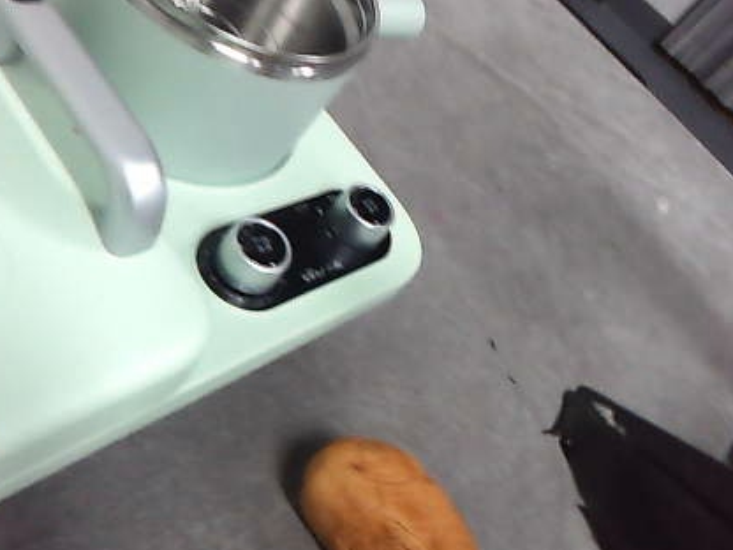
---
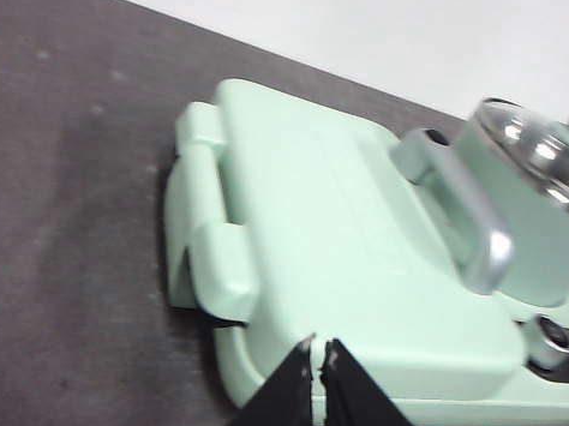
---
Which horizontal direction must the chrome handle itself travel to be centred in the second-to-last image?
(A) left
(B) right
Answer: B
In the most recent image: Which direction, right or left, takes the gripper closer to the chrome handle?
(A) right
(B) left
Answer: A
